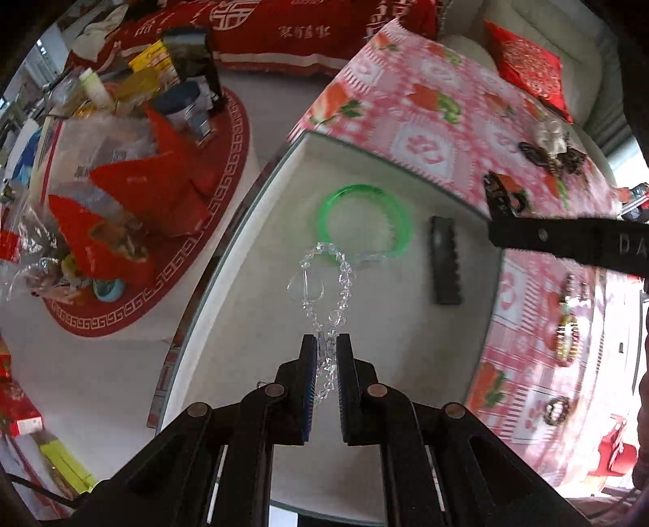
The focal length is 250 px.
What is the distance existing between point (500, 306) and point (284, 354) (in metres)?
0.21

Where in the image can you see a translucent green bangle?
(365, 221)

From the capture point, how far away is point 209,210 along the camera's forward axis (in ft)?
1.37

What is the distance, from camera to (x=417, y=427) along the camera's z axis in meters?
0.06

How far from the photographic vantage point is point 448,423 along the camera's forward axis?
61 mm

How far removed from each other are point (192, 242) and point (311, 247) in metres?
0.31

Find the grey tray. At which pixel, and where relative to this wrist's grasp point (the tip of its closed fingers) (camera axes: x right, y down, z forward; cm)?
(252, 284), offset (-5.9, -2.9, 6.1)

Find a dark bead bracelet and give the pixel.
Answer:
[557,410]

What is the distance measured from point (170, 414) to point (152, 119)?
0.39 m

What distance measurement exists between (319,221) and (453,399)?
0.603ft

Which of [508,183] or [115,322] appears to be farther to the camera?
[115,322]

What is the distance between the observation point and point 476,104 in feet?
0.95

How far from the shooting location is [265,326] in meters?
0.18

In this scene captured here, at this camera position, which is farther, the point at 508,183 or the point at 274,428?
the point at 508,183

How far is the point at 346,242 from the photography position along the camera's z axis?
0.667 ft

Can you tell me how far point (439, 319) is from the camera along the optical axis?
19.8cm

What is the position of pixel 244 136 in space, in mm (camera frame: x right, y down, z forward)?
(-179, -304, 461)

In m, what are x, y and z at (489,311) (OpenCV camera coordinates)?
(0.136, 0.029, 0.177)

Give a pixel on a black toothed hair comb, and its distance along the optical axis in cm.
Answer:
(445,266), 20.5 cm

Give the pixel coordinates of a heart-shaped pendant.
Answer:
[325, 280]

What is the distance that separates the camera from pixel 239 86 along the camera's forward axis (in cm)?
90.1

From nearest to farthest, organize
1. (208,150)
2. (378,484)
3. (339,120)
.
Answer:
(378,484) < (339,120) < (208,150)

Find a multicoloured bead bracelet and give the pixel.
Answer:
(566, 339)
